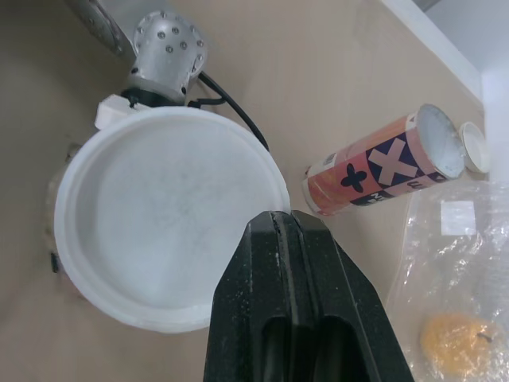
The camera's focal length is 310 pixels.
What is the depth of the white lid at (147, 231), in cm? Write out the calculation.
Real size ≈ 6.9 cm
Opposite edges: (95, 304), (228, 120)
Size in pixels = √((228 - 95)² + (304 - 120)²) = 227 px
Distance from the camera = focal length · real size / size in pixels = 310 · 6.9 / 227 = 9.4 cm
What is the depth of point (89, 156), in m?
0.085
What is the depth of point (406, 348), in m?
0.365
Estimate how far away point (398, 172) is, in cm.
26.0
